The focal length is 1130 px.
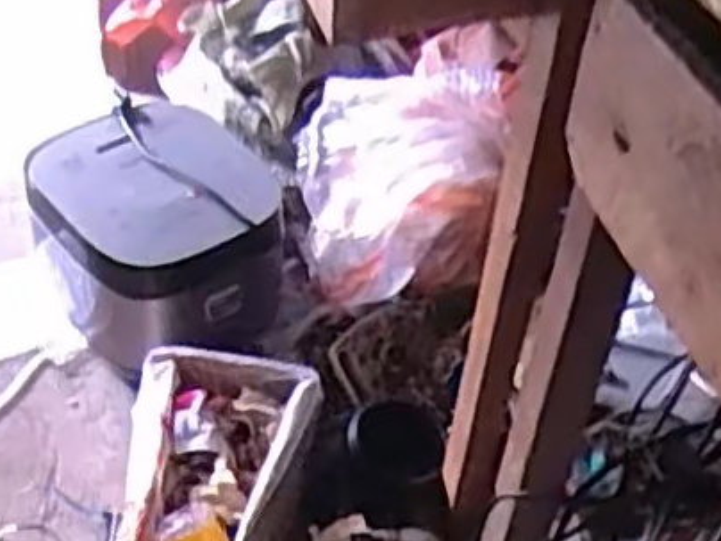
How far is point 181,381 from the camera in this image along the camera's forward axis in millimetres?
1169

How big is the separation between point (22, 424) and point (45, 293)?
0.195 m

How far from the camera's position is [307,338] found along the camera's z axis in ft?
4.577

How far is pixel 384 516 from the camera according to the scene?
3.961ft

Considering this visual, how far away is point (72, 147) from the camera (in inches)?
52.40

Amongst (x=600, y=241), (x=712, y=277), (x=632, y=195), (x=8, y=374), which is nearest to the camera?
(x=712, y=277)

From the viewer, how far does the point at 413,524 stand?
3.959 feet

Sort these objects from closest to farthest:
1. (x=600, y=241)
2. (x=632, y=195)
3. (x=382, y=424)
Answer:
(x=632, y=195) < (x=600, y=241) < (x=382, y=424)

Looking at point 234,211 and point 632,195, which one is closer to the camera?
point 632,195

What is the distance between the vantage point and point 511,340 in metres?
1.042

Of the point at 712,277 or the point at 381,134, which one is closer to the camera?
the point at 712,277

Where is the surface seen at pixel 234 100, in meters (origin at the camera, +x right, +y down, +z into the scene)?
(-0.164, -0.219, 1.474)

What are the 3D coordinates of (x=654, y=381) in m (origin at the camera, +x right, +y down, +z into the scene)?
(0.262, 0.101, 1.053)

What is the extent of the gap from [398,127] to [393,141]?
1.9cm

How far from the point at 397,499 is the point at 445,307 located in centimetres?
23.7

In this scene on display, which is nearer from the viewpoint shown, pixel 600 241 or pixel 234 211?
pixel 600 241

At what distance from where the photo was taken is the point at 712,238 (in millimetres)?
603

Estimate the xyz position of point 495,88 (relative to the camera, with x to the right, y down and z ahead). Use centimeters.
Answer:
(15.5, -21.2, 137.6)

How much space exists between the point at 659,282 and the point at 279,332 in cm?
80.5

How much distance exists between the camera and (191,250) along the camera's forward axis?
4.097ft

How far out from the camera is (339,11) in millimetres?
845

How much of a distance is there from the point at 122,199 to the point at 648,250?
0.744 m

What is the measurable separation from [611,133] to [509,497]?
1.370 ft
